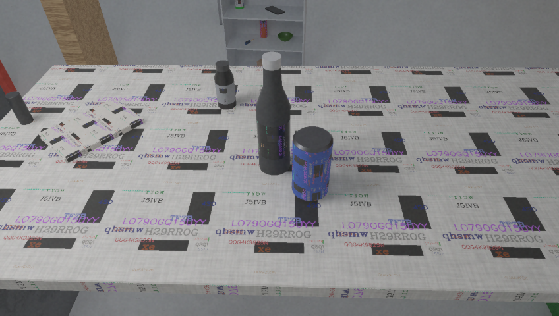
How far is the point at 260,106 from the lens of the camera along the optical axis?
646 mm

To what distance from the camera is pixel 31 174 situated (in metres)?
0.742

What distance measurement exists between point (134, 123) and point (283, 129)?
370mm

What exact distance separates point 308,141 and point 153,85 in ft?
1.762

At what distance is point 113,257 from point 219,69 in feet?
1.434

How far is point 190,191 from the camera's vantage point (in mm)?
706

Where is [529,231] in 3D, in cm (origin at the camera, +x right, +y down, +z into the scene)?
(40.8, 12.0, 63.1)

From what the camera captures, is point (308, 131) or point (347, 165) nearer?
point (308, 131)

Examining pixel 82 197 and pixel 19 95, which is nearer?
pixel 82 197

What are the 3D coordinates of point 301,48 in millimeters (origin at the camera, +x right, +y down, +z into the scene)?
(153, -758, 2673)

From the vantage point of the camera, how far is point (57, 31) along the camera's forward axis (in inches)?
94.00

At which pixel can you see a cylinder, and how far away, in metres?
[19,108], 0.833 metres

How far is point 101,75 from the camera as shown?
3.349ft

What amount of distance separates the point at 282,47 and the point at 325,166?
219.5 centimetres

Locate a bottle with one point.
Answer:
(273, 118)

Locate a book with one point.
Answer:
(90, 130)

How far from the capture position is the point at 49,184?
0.723 m

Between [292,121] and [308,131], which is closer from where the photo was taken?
[308,131]

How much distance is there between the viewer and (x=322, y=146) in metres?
0.607

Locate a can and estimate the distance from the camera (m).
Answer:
[311,162], 0.618 m

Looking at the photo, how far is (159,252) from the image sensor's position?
608 mm
